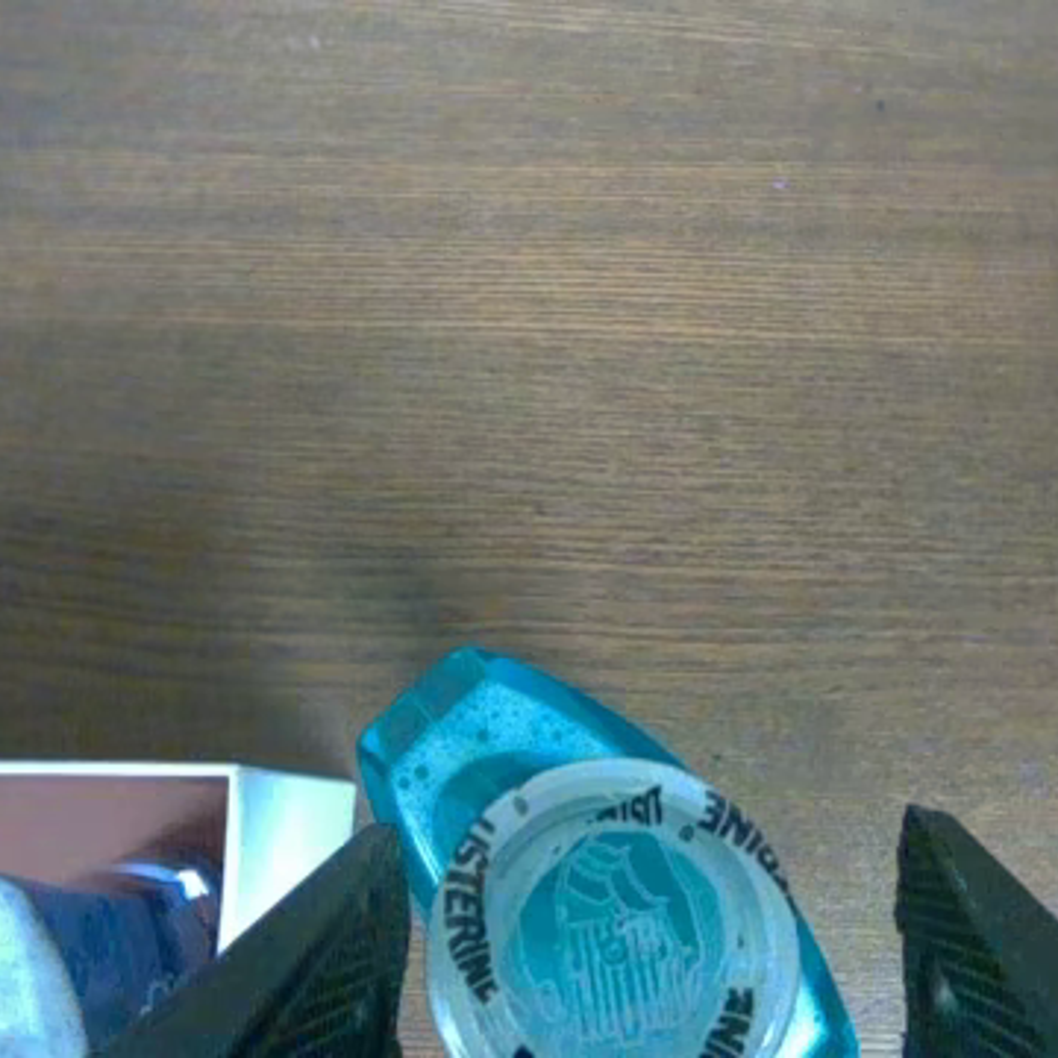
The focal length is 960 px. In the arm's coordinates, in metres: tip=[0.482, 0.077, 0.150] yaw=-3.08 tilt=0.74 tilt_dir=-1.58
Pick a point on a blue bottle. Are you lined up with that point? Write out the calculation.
Blue bottle: at (524, 891)
Going straight down, the gripper lands at: (615, 876)
Error right in the picture ≈ -0.009 m
Error up in the picture ≈ -0.001 m
Picture right, in the arm's axes = (cos(yaw), sin(yaw)) = (cos(-3.08), sin(-3.08)) = (-0.998, -0.062)
Picture up, in the arm's axes = (-sin(yaw), cos(yaw)) = (0.062, -0.998)
Move = error right * picture right + error up * picture up = -0.009 * (-0.998, -0.062) + (-0.001) * (0.062, -0.998) = (0.009, 0.002) m
New position = tip + move = (0.482, 0.077) + (0.009, 0.002) = (0.491, 0.079) m
Length of the move = sqrt(0.009^2 + 0.002^2) = 0.009 m
Lined up (within 0.02 m)? 0.009 < 0.02, so yes
